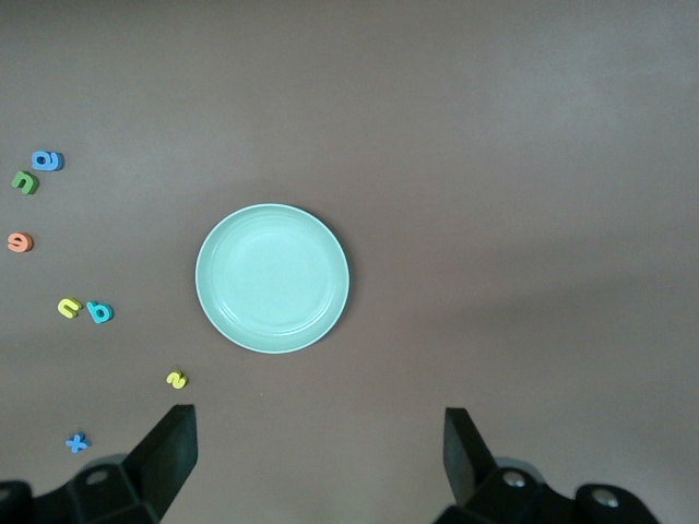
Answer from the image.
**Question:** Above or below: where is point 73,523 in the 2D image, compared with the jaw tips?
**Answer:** below

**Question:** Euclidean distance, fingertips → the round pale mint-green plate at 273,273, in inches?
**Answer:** about 16.4 in

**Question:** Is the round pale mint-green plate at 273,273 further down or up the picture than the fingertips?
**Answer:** up

